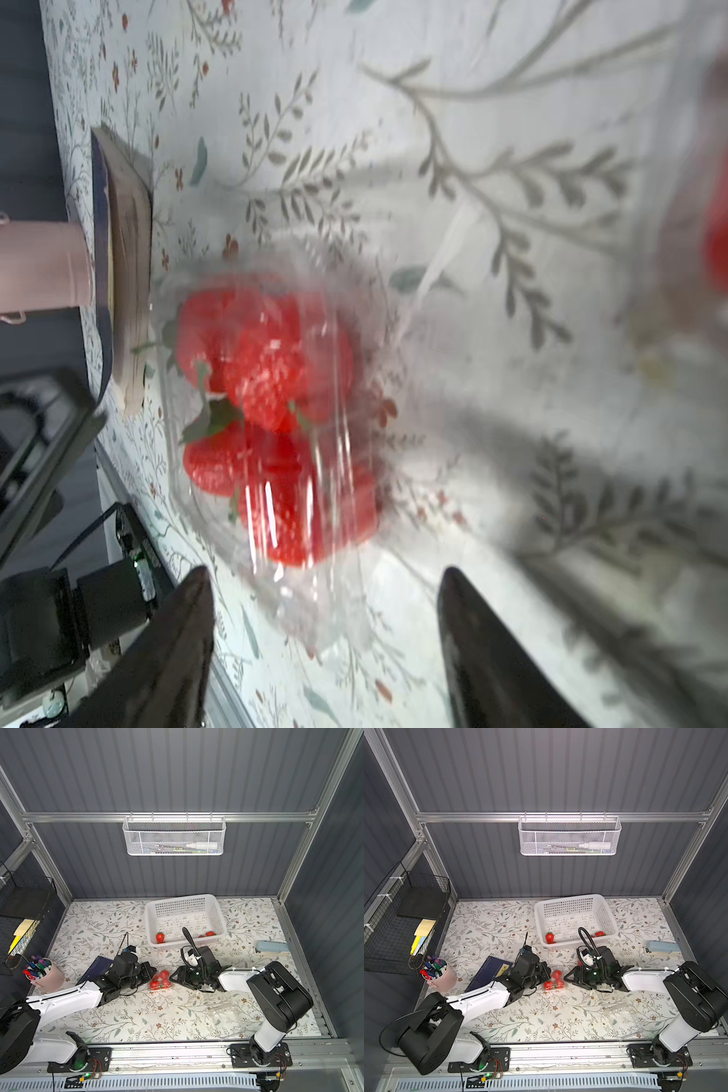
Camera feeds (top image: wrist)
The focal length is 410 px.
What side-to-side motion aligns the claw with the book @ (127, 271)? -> 0.141 meters to the left
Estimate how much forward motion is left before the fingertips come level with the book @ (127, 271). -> around 0.213 meters
